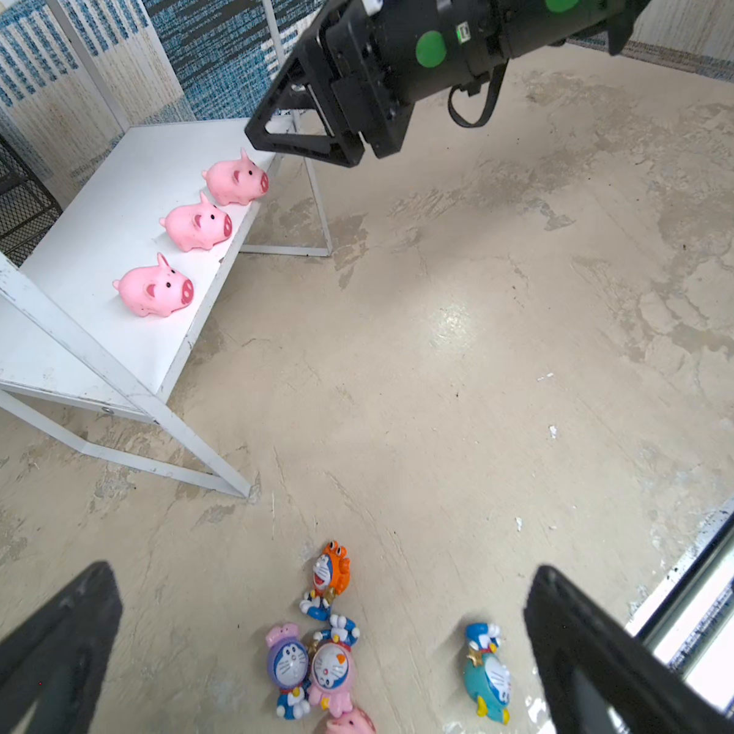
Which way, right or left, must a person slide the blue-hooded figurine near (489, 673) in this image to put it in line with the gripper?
left
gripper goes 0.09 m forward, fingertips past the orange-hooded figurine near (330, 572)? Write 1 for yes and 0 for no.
0
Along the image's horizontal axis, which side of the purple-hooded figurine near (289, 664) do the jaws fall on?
right
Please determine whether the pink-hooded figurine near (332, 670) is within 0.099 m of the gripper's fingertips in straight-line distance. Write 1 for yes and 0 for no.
0
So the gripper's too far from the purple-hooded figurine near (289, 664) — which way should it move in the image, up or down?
down
